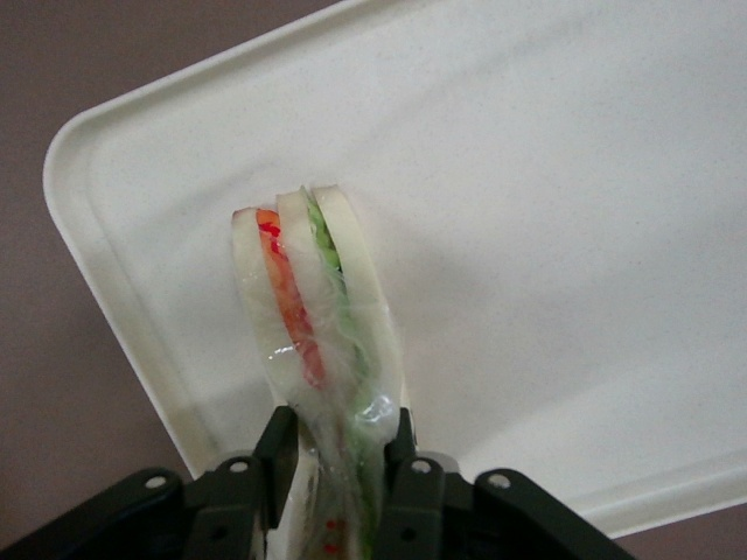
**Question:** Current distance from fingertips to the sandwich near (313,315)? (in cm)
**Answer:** approximately 4.4 centimeters

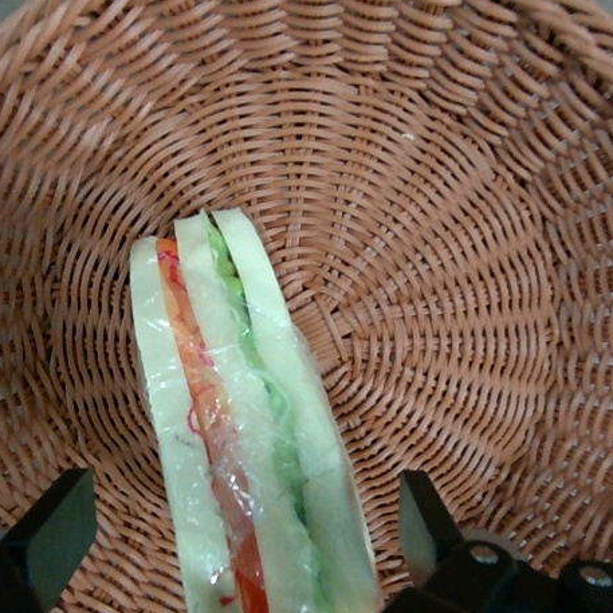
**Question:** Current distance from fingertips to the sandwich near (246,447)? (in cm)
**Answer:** approximately 2.8 centimeters

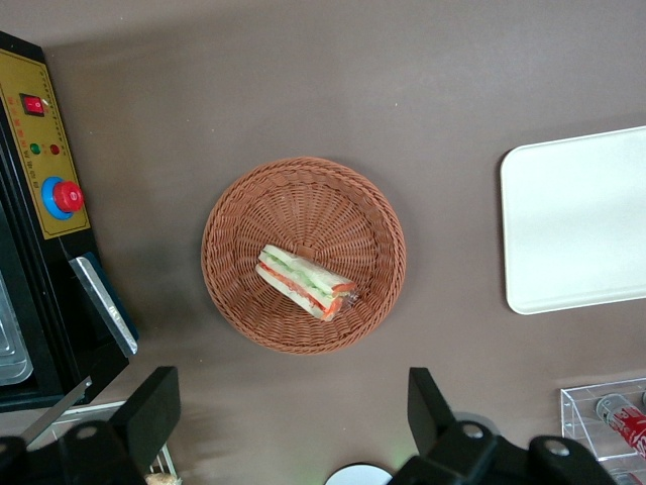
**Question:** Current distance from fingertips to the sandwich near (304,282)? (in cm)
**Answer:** approximately 36.1 centimeters

